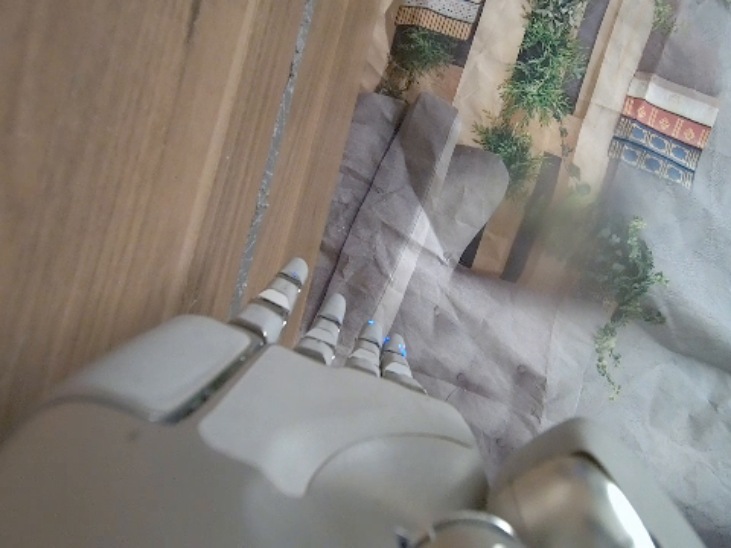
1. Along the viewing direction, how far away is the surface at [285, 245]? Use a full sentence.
From where the picture was taken, the surface at [285, 245] is about 36.7 cm away.
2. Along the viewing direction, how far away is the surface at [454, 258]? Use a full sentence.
From where the picture was taken, the surface at [454, 258] is about 55.1 cm away.
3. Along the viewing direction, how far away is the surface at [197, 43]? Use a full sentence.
From where the picture was taken, the surface at [197, 43] is about 16.6 cm away.
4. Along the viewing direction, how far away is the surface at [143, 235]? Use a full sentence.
From where the picture was taken, the surface at [143, 235] is about 16.1 cm away.
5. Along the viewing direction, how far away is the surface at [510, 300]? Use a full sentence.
From where the picture was taken, the surface at [510, 300] is about 53.9 cm away.
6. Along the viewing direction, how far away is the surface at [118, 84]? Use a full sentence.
From where the picture was taken, the surface at [118, 84] is about 13.1 cm away.
